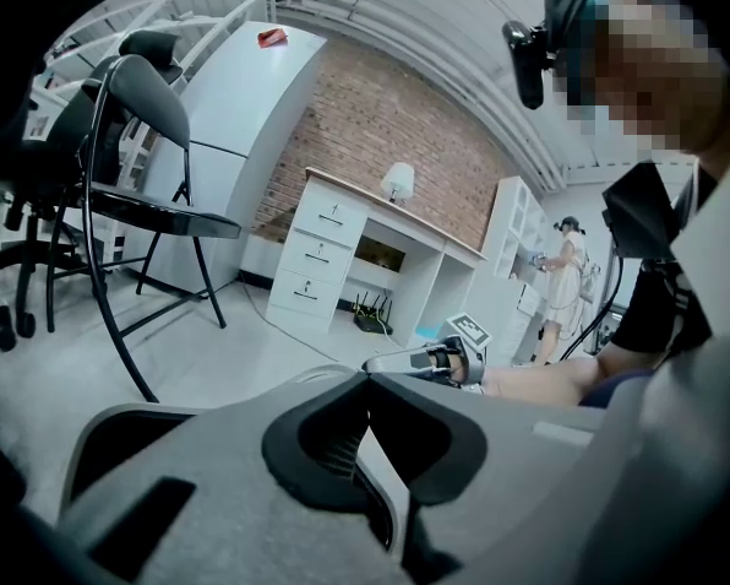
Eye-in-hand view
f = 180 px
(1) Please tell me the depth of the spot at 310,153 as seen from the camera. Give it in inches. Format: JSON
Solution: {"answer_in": 45.4}
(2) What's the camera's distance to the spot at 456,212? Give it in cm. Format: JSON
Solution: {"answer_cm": 165.9}
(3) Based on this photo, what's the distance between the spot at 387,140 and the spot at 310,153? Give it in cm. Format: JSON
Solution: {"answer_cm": 66.9}
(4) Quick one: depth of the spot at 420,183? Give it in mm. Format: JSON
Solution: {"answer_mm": 1470}
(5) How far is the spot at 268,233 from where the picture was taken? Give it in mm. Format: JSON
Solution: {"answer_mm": 1230}
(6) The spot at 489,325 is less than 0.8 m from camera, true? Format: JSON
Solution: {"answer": false}
